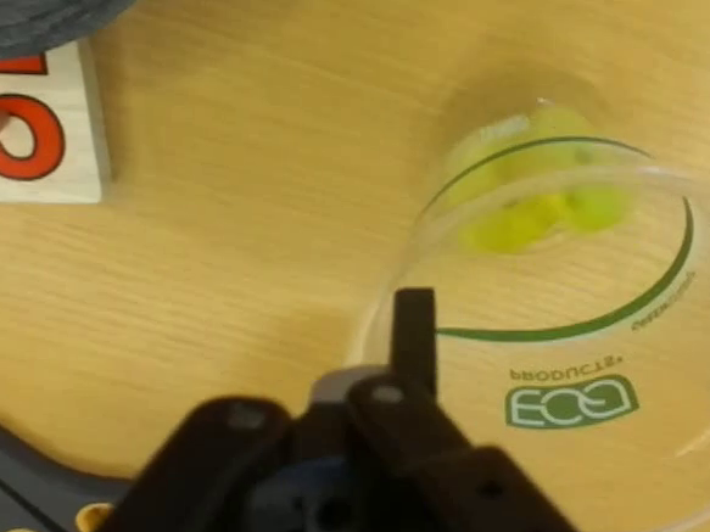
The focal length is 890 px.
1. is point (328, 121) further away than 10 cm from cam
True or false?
True
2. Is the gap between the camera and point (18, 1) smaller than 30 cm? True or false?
True
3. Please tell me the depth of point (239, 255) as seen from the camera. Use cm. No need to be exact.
Roughly 29 cm from the viewpoint.
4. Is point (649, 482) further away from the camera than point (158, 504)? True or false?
True
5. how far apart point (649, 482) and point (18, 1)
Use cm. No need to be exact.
Somewhere around 27 cm.
